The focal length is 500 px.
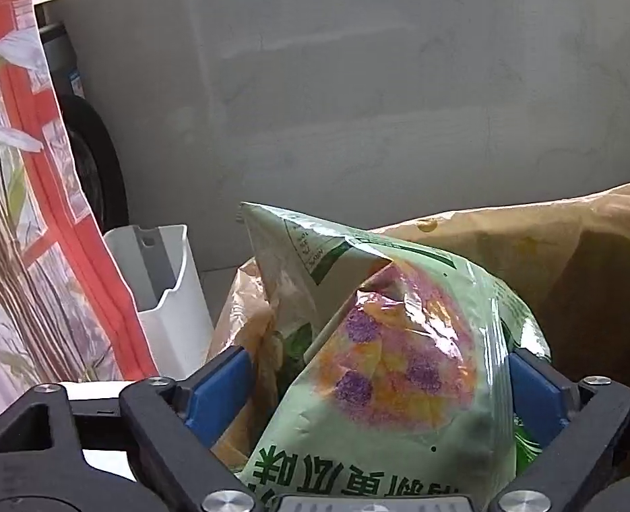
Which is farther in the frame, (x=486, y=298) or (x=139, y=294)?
(x=139, y=294)

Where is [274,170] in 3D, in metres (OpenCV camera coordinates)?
(-0.115, -0.237, 1.389)

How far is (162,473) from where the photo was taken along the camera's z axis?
0.234ft

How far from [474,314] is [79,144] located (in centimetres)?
118.3

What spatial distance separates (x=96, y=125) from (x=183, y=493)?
1234 mm

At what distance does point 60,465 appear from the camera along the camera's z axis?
67 millimetres

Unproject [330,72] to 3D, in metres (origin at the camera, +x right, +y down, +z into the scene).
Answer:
(0.033, -0.475, 1.249)

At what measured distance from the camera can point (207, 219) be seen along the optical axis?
57.28 inches

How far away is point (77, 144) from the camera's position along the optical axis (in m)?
1.10

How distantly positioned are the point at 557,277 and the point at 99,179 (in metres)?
1.16

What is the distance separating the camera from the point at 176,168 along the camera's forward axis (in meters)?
1.36

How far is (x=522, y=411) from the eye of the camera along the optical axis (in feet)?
0.39

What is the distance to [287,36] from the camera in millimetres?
1188

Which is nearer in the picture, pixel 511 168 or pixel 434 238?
pixel 434 238

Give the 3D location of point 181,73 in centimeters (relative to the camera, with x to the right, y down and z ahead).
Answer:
(-35.5, -46.4, 121.6)

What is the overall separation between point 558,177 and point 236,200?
1.01 meters

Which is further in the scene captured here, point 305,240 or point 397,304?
point 305,240

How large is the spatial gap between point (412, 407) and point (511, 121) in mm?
1420

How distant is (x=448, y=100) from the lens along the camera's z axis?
130.9 cm

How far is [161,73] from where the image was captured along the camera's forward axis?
1210 millimetres

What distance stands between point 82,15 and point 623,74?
5.167 feet

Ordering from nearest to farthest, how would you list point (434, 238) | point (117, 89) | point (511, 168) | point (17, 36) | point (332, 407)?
point (332, 407), point (434, 238), point (17, 36), point (117, 89), point (511, 168)

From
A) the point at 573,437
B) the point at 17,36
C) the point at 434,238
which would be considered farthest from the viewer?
the point at 17,36
